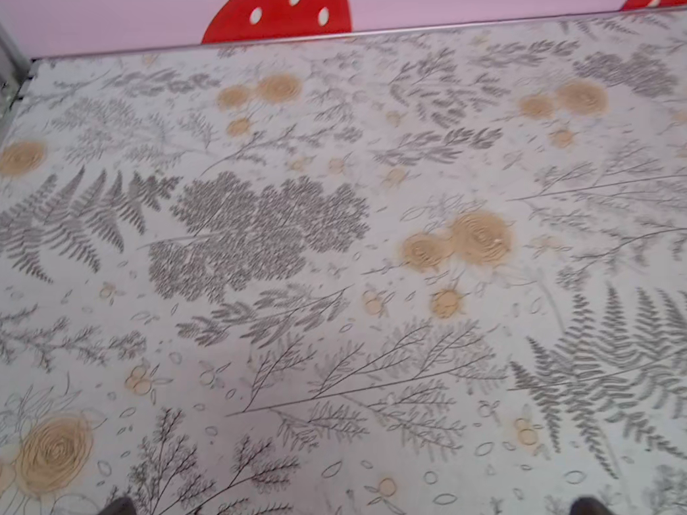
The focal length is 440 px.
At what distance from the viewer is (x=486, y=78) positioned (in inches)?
15.43

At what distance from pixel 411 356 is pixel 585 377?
99 millimetres

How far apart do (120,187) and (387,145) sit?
0.208m

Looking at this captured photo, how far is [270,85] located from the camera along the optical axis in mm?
403

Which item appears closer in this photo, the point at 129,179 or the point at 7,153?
the point at 129,179

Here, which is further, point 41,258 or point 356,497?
point 41,258

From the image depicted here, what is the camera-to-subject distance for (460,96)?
1.248 ft

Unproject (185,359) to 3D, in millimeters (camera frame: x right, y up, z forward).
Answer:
(-93, -57, 265)

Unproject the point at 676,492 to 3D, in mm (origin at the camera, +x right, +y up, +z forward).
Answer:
(166, -109, 210)

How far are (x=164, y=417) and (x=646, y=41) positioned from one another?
498 millimetres

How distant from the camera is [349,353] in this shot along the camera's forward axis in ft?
0.853

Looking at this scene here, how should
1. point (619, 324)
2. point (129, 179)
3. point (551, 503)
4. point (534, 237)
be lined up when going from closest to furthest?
point (551, 503), point (619, 324), point (534, 237), point (129, 179)

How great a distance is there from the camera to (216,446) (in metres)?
0.237

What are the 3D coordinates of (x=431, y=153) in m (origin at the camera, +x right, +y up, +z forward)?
(0.069, 0.075, 0.346)

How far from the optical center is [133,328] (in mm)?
278

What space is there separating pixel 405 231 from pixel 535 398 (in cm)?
12.9

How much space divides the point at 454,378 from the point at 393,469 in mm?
58

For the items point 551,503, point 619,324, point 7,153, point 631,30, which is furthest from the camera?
point 631,30

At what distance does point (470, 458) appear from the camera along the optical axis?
225 mm

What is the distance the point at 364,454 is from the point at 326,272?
4.32 inches

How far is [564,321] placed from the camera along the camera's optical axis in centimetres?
26.3

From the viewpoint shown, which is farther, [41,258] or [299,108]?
[299,108]

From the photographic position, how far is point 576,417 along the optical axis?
0.233 meters
